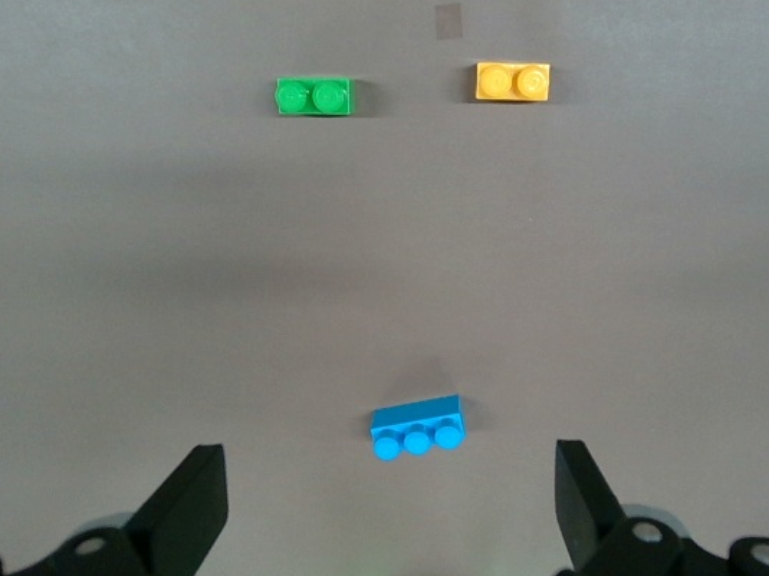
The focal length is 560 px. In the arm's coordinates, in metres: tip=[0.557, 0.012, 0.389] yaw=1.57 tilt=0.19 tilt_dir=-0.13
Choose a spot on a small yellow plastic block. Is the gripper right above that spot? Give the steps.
Small yellow plastic block: pixel (502, 81)
Where the gripper would land: (427, 193)
Offset right in the image ≈ 0.067 m
Offset up in the image ≈ 0.105 m
Image right, in the arm's axes = (cos(yaw), sin(yaw)) = (cos(1.57), sin(1.57)) = (0.001, 1.000)
Image up, in the arm's axes = (-sin(yaw), cos(yaw)) = (-1.000, 0.001)
Move = offset right · image right + offset up · image up = 0.067 · (0.001, 1.000) + 0.105 · (-1.000, 0.001) = (-0.105, 0.067) m
New position = tip + move = (0.557, 0.012) + (-0.105, 0.067) = (0.452, 0.079) m
Distance to move = √((-0.105)² + 0.067²) = 0.125 m
Lined up (within 0.02 m)? 0.125 ≥ 0.02, so no
